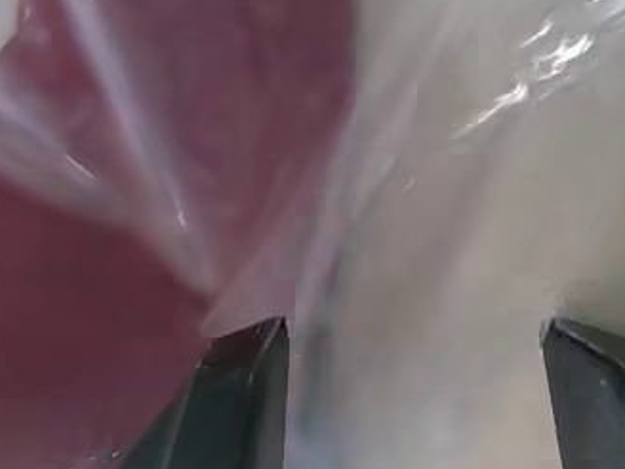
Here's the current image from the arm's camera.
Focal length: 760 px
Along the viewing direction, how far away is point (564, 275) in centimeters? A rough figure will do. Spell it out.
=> Nine centimetres
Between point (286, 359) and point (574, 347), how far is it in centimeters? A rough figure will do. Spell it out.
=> Four centimetres
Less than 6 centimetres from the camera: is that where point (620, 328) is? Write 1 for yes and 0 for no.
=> 0
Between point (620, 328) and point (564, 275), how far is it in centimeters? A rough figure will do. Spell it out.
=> One centimetre
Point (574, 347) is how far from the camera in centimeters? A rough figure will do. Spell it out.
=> Nine centimetres
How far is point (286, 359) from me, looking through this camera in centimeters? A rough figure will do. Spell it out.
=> Ten centimetres
